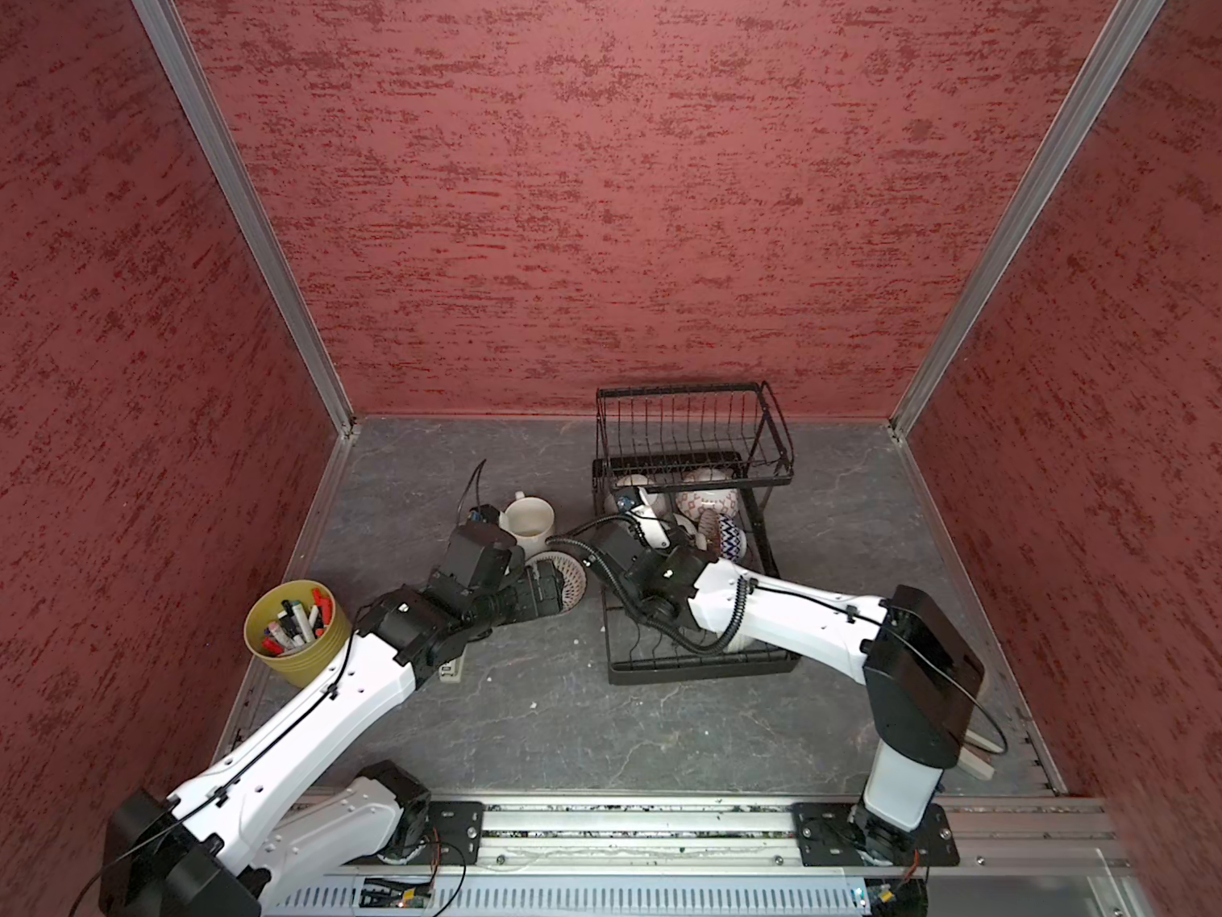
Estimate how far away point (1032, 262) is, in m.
0.921
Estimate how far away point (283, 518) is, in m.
1.049
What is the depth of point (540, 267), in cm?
99.6
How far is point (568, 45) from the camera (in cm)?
75.2
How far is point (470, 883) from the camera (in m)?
0.711
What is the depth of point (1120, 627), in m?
0.752
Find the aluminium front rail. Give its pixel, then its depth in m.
(989, 835), 0.766 m
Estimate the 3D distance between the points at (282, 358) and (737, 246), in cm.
81.4
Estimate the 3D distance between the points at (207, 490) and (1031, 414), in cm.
124.5
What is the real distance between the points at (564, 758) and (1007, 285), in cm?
102.7
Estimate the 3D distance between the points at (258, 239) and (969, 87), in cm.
107.5
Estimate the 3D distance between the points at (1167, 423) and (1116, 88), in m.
0.454
